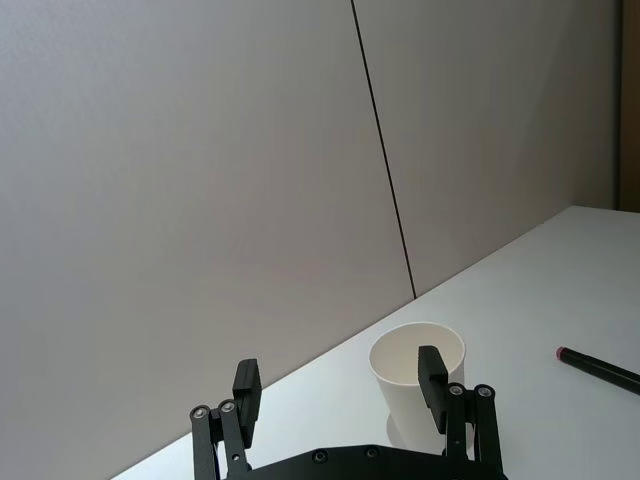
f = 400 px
The spot at pixel (318, 206) has a depth from the camera of 52 cm.
A string stretched from the spot at pixel (303, 303) to the spot at pixel (30, 261) would measure 31 cm.
The camera's distance to the spot at pixel (303, 303) comes out to 53 cm.
The camera sees the spot at pixel (452, 30) at a depth of 56 cm.
Between the spot at pixel (271, 365) and the spot at pixel (533, 385), the object deeper in the scene is the spot at pixel (271, 365).
